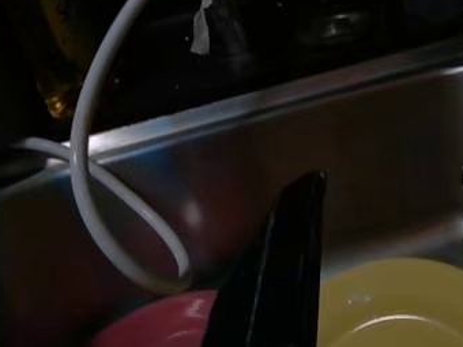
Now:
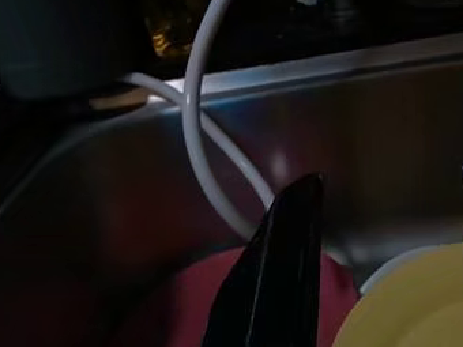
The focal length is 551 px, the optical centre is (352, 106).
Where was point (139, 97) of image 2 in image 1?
[36, 161]
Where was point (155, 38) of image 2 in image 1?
[50, 101]
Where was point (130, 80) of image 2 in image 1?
[24, 146]
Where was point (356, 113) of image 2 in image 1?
[258, 152]
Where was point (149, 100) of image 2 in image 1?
[47, 163]
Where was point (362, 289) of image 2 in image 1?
hidden
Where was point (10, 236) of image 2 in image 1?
out of view
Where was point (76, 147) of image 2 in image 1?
out of view
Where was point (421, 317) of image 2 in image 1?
[334, 340]
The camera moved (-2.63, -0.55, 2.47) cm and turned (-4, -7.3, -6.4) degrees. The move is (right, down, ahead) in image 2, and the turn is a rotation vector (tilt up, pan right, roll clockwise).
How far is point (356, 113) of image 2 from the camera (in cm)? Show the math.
Match in image 1: (258, 152)
Lens distortion: small
Without the rotation = (258, 152) rotated by (4, 7.3, 6.4) degrees = (327, 106)
Parallax in x = 327 - 356 = -29 px
Pixels from centre = 327 - 352 = -25 px
Depth = (focal length · move right - pixels from centre · move ahead) / parallax = (551 · (-2.63) - (-25) · 2.47) / (-29) = (-1449.13 - (-61.75)) / (-29) = -1387.38 / (-29) = 47.8 cm
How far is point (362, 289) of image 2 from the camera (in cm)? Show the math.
Match in image 1: hidden, so can't triangulate
Depth ≈ 45.5 cm
